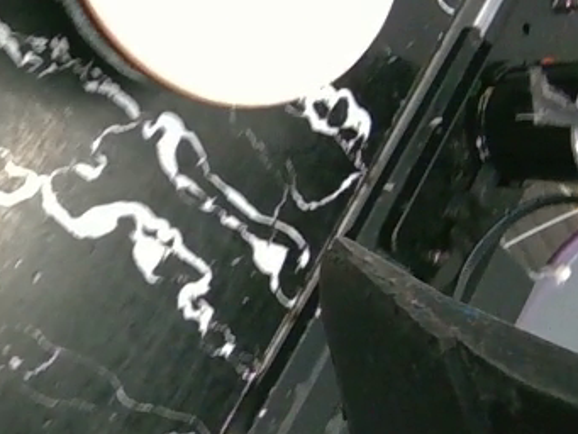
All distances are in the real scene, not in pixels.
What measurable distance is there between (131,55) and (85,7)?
0.02 m

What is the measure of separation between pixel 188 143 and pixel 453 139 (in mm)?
155

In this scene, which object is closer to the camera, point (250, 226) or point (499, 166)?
point (250, 226)

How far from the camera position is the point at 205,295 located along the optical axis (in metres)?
0.32

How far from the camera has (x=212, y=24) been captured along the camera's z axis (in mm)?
223

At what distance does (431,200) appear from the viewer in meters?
0.40

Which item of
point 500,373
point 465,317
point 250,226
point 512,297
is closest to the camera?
point 500,373

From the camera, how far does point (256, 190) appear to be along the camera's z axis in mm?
335

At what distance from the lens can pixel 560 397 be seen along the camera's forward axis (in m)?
0.08

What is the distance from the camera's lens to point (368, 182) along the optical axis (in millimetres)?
376

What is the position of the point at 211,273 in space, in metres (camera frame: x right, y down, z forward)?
(-0.035, 0.025, 0.325)

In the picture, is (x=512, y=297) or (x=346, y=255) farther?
(x=512, y=297)

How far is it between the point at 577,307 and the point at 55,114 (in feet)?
1.16

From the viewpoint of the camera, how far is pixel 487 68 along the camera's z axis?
0.41 meters

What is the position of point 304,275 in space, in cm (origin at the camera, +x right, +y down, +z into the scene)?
(0.6, 2.7, 35.7)

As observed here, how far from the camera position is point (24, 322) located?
274 mm

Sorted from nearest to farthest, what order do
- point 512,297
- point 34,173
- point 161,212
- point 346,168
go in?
point 34,173
point 161,212
point 346,168
point 512,297

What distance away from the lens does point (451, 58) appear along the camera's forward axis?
1.322 ft

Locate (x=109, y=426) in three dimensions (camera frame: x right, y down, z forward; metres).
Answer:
(-0.075, 0.087, 0.301)

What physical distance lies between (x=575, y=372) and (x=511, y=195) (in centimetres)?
35.0

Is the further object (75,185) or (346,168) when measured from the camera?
(346,168)

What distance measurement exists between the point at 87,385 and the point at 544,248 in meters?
0.29

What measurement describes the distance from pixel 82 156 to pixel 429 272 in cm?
20.0
